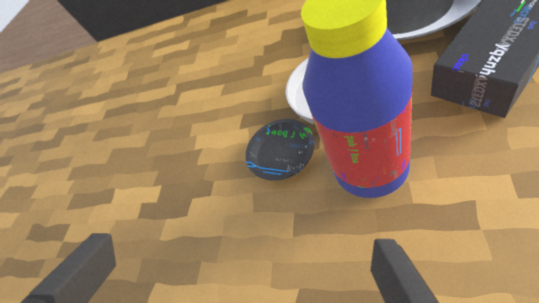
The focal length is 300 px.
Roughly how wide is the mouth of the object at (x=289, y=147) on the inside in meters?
about 0.05 m
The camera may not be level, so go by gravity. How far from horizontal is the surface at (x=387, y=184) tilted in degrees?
about 89°
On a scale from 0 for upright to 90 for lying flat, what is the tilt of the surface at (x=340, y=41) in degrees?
about 0°
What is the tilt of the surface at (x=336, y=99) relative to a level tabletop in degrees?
about 65°
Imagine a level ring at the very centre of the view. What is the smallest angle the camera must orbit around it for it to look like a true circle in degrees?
about 39°
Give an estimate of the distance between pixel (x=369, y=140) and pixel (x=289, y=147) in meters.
about 0.10 m
